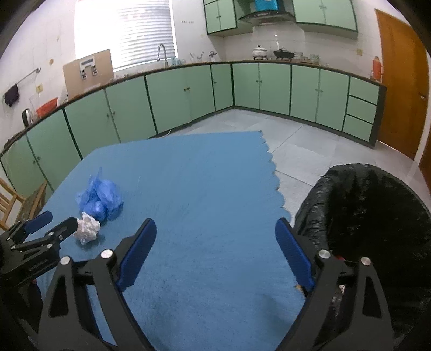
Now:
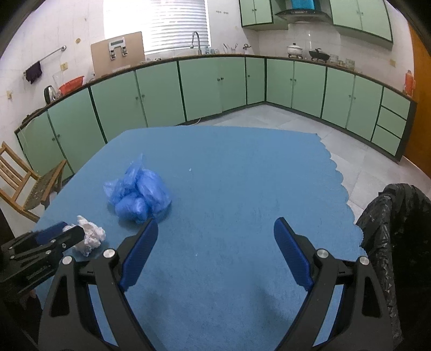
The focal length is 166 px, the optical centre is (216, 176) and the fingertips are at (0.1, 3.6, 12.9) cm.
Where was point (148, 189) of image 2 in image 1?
[103, 194]
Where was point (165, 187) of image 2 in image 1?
[118, 192]
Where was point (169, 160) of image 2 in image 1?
[125, 171]
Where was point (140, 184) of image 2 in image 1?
[98, 190]
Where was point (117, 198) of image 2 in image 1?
[84, 203]
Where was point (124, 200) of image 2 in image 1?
[88, 204]
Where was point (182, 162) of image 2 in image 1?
[135, 171]
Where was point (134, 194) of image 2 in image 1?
[95, 198]
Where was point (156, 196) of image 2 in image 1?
[109, 199]
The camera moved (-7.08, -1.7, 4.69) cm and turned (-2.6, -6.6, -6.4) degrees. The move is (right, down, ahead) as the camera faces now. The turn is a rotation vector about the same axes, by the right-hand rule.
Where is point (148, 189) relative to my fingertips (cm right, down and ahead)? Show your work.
Same point in image 1: (103, 194)
Lens distortion: too large to triangulate
Estimated depth ≈ 18.9 cm
Right of the camera ≈ -8.3 cm
Down from the camera ≈ 1.6 cm
Offset = (right, down, depth) - fingertips = (-8.3, 1.6, 18.9) - (0.1, 3.6, 12.9) = (-8.4, -2.0, 6.0) cm
Between the fingers? no
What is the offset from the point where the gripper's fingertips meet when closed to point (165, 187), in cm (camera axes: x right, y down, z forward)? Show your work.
Same point in image 1: (118, 192)
Lens distortion: too large to triangulate
Estimated depth ≈ 21.3 cm
Right of the camera ≈ -6.9 cm
Down from the camera ≈ 1.5 cm
Offset = (right, down, depth) - fingertips = (-6.9, 1.5, 21.3) - (0.1, 3.6, 12.9) = (-7.0, -2.1, 8.4) cm
Between the fingers? no
